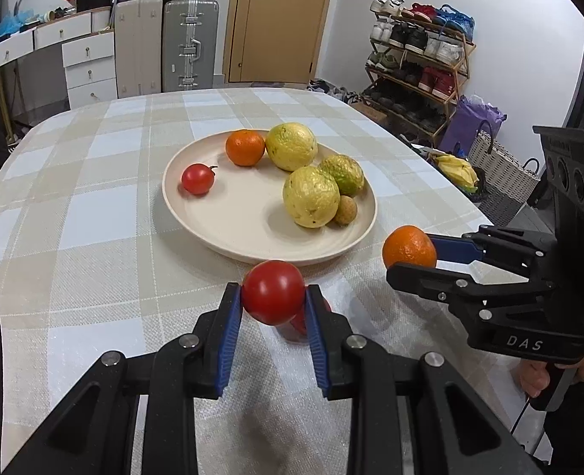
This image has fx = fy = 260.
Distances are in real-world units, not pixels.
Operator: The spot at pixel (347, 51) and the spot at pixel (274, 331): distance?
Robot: 334.5 cm
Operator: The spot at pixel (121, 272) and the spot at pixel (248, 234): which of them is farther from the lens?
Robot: the spot at pixel (248, 234)
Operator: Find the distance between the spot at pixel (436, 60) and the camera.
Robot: 125.7 cm
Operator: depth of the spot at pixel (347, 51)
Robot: 252.1 cm
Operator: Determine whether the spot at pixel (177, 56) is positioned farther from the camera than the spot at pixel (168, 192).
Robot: yes
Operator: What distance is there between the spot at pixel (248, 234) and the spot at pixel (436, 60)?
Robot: 185.8 cm
